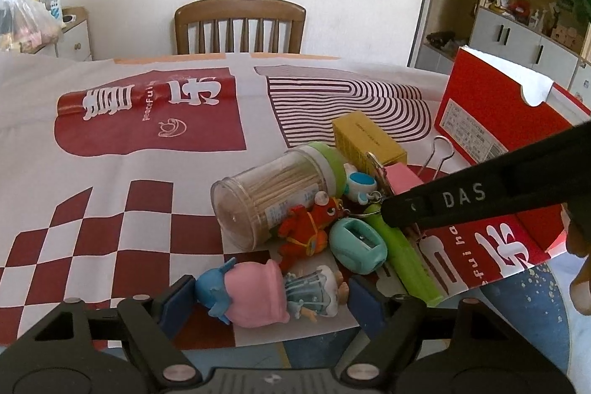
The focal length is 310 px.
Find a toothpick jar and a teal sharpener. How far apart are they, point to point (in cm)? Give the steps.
Toothpick jar: at (275, 191), depth ≈ 17.8 cm
Teal sharpener: at (359, 247), depth ≈ 17.6 cm
Offset in the image plane ≈ 5.8 cm
Depth offset = 17.8 - 17.6 = 0.2 cm
Straight-line distance = √(offset in the image plane² + depth offset²) = √(5.8² + 0.2²) = 5.8 cm
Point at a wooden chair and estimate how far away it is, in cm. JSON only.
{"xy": [240, 28], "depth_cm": 98.8}
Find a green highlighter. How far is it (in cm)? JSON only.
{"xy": [409, 262], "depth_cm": 17.5}
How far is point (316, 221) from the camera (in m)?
0.183
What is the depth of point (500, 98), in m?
0.234
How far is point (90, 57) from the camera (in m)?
0.881
